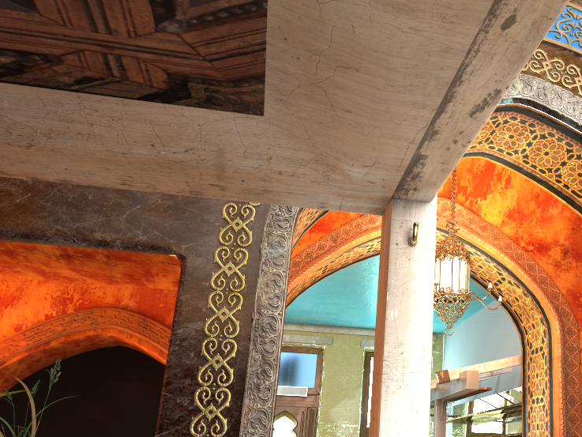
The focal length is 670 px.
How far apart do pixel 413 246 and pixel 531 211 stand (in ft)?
20.7

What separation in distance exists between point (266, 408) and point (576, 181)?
12.3 ft

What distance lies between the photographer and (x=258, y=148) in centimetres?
284

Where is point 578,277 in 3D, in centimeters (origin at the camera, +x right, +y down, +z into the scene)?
(390, 80, 860)

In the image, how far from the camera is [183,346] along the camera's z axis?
4.94 metres

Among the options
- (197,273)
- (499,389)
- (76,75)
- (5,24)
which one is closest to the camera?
(5,24)

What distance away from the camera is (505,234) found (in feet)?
28.8

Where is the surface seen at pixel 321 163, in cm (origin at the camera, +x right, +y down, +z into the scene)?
(13, -23, 288)

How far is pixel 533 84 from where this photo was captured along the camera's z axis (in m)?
5.71

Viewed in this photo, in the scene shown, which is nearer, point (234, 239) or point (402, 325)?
point (402, 325)

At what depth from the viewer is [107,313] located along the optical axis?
8.18 meters

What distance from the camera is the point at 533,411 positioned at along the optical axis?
8.68 metres

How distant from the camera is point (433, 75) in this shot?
2.11 m

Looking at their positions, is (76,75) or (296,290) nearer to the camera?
(76,75)

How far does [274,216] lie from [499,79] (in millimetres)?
3230

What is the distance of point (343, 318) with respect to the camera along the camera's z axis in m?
15.1

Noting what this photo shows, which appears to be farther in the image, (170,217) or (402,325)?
(170,217)

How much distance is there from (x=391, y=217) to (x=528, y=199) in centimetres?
626

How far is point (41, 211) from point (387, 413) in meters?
3.39

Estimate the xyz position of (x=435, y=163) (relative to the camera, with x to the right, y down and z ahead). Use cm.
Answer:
(58, -23, 269)

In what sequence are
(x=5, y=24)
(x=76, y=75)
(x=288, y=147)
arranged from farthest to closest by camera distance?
(x=288, y=147)
(x=76, y=75)
(x=5, y=24)

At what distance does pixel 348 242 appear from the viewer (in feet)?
28.0

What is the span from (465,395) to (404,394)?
7.49 metres
